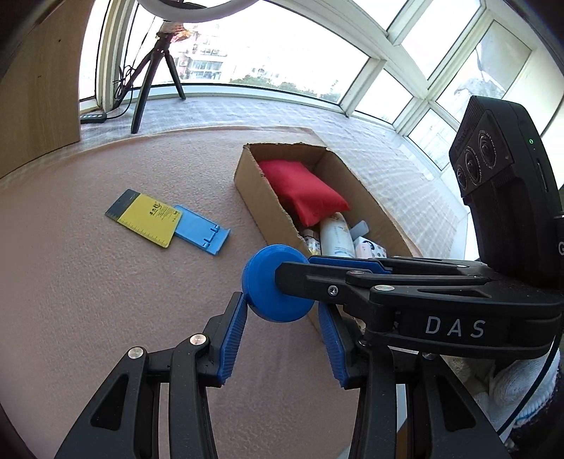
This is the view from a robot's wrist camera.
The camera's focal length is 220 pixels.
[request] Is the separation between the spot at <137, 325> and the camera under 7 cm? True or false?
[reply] false
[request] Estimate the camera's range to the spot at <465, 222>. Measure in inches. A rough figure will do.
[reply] about 35 in
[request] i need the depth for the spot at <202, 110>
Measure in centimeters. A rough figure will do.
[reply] about 40 cm
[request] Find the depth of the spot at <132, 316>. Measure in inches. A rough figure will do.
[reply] about 6 in
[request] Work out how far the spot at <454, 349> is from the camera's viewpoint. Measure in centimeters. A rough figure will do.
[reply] about 4 cm
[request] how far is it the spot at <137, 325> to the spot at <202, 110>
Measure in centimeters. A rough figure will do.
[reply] about 45 cm
